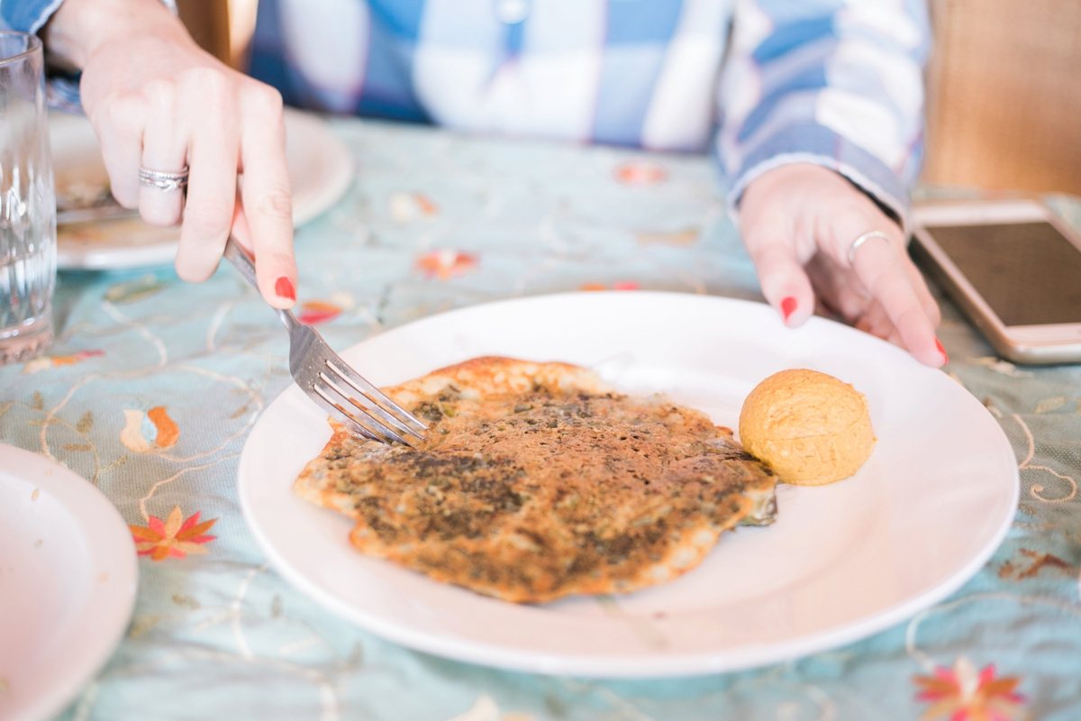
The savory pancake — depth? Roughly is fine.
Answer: That's 0.49 m.
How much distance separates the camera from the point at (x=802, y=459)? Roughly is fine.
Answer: Its depth is about 0.50 m.
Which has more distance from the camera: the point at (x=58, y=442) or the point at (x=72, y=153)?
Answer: The point at (x=72, y=153), it's more distant.
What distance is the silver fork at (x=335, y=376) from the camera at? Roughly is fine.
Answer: Somewhere near 0.53 m.
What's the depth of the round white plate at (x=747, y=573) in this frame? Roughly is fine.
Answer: Estimated at 0.47 m.
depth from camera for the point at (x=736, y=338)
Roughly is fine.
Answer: It's about 0.60 m away.
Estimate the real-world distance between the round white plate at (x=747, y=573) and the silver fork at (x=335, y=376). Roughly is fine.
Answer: Around 0.17 m.
